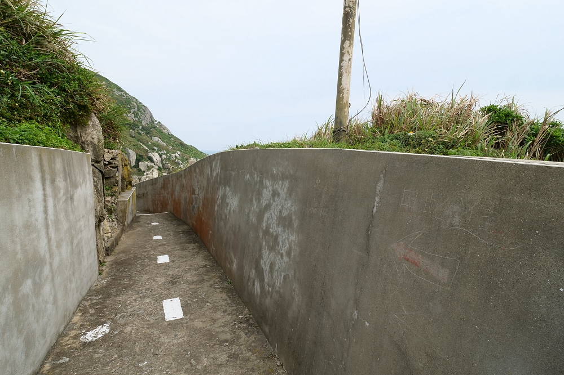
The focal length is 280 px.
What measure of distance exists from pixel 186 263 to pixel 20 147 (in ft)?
11.3

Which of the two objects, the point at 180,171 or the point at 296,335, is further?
the point at 180,171

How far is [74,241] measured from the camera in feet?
11.5

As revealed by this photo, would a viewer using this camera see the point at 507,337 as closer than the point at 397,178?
Yes

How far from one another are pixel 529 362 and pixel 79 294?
14.7 ft

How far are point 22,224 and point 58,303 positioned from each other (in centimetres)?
118

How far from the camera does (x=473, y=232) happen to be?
1.16 meters

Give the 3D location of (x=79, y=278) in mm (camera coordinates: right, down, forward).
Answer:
(-2656, 1204, 3631)

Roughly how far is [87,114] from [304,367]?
5.99m

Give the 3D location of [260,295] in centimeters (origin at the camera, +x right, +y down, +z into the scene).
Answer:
(-25, 127, 325)

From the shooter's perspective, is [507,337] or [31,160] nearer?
[507,337]

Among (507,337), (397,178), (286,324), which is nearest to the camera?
(507,337)

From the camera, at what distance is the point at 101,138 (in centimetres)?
605

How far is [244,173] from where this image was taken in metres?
4.07

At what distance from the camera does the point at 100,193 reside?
5.51 metres

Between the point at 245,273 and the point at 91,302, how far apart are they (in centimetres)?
214

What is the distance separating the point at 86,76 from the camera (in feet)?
18.0

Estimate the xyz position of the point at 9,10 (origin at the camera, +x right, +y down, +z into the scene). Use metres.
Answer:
(-4.24, -2.75, 4.30)

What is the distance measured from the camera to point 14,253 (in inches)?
84.9

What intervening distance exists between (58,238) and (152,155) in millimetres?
42006

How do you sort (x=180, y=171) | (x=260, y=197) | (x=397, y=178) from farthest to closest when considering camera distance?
(x=180, y=171) > (x=260, y=197) > (x=397, y=178)

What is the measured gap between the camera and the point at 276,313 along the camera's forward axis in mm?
2869

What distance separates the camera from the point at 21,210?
90.0 inches
